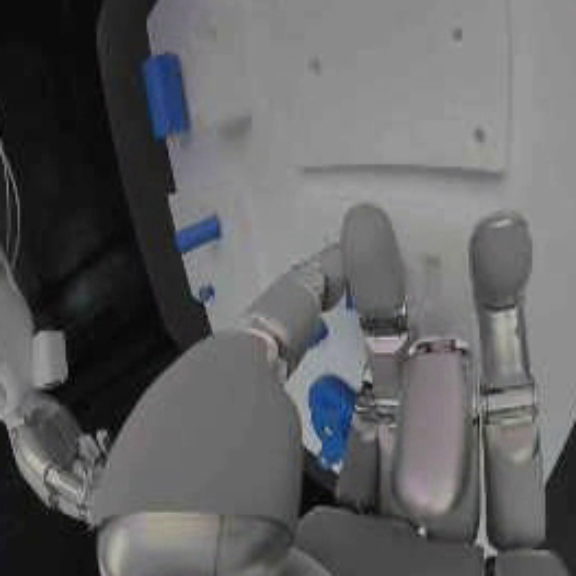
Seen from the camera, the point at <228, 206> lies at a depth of 23.5 cm.
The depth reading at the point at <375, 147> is 12.9 cm.
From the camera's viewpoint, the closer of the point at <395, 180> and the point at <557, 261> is the point at <557, 261>.
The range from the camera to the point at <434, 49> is 9.4 cm.
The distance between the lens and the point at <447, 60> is 9.2 cm.
